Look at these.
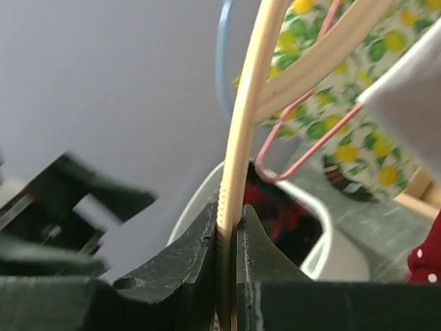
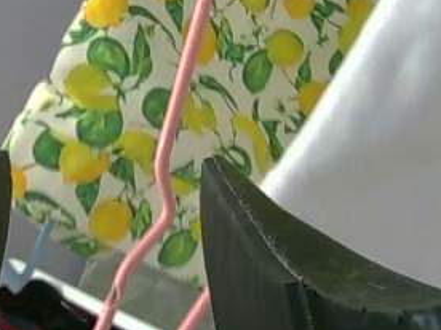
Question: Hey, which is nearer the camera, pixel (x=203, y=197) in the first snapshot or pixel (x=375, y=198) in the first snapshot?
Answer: pixel (x=375, y=198) in the first snapshot

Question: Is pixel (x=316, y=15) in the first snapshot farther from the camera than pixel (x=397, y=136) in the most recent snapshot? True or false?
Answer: true

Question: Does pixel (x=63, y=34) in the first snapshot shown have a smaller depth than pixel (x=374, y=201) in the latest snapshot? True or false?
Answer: false

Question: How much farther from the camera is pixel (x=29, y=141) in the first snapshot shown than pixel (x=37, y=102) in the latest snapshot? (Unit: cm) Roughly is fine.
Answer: 44

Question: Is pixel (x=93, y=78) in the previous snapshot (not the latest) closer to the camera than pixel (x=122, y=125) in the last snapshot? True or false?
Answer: false

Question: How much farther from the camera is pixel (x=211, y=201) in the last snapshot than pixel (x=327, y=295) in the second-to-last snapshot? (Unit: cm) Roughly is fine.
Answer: 9

